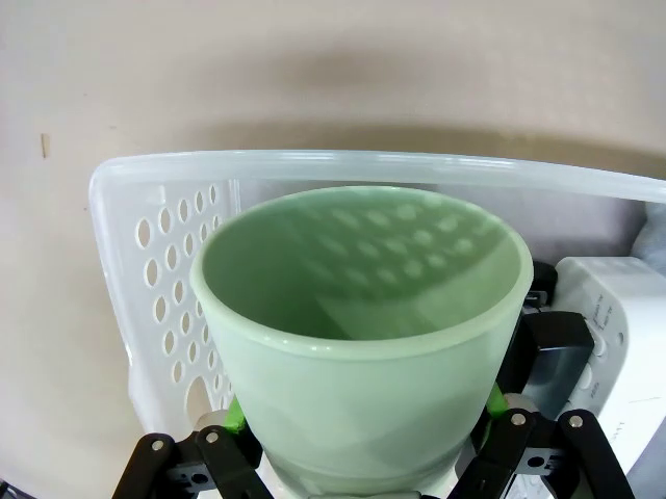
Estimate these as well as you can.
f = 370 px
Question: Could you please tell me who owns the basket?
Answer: I can't tell from the photo who owns the basket.

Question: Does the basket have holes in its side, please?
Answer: Yes, it does.

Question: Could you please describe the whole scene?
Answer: A pale green cup is held between black gripper fingers with green parts, above a translucent white plastic basket with holes in its side. Inside the basket are a white device with buttons and some black objects. The basket rests against a plain beige surface.

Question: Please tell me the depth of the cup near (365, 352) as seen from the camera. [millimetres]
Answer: Around 62mm

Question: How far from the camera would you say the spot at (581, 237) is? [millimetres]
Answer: Around 150mm

